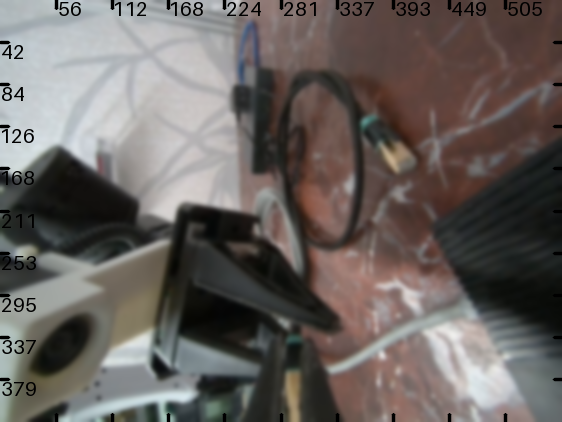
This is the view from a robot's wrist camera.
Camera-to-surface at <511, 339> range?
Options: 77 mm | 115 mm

77 mm

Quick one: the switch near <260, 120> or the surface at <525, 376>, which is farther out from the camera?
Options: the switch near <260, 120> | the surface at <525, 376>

the switch near <260, 120>

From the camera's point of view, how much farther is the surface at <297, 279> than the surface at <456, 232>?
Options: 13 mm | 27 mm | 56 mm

56 mm

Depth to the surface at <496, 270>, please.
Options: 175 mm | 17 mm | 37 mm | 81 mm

81 mm

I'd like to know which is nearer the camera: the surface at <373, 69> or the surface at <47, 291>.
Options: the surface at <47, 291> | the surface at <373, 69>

the surface at <47, 291>

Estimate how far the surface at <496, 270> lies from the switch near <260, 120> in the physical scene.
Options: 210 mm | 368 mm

368 mm

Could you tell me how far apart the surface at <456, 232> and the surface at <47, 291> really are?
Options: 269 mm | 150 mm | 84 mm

150 mm

